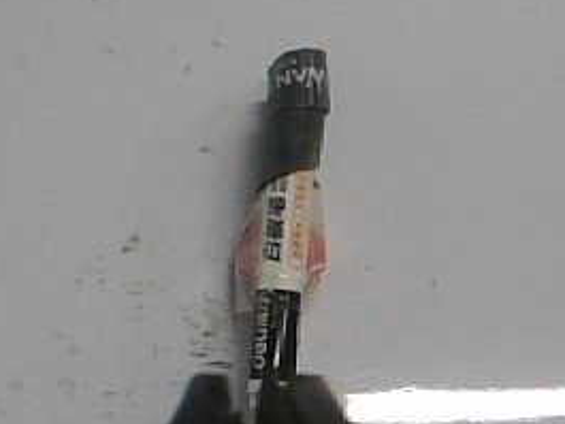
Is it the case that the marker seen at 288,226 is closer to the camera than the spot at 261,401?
No
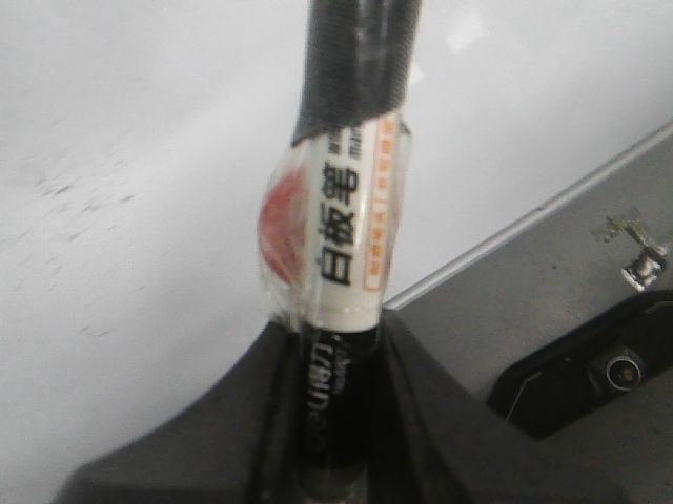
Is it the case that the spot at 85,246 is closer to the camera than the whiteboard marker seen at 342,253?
No
